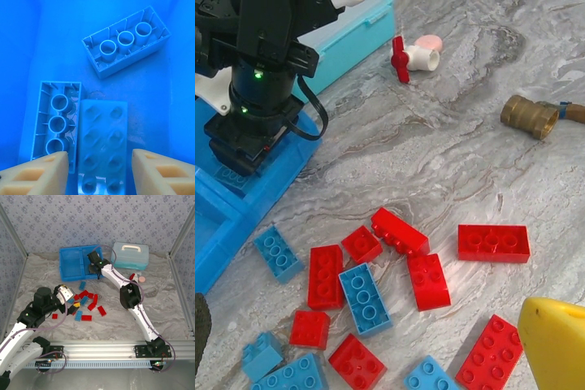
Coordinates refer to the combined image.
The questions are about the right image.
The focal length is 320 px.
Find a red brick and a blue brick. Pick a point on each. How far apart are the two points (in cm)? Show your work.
Red brick: pixel (494, 242), depth: about 31.1 cm
Blue brick: pixel (366, 298), depth: about 31.0 cm
Gap across the image: about 13.7 cm
Depth gap = 31.1 - 31.0 = 0.1 cm
Total distance = sqrt(gap across the image^2 + depth gap^2) = sqrt(13.7^2 + 0.1^2) = 13.7 cm
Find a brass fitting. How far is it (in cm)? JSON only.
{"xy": [531, 114], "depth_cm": 37.8}
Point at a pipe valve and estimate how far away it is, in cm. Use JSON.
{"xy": [413, 57], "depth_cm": 49.9}
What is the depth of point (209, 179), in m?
0.343
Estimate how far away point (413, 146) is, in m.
0.433
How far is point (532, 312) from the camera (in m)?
0.086
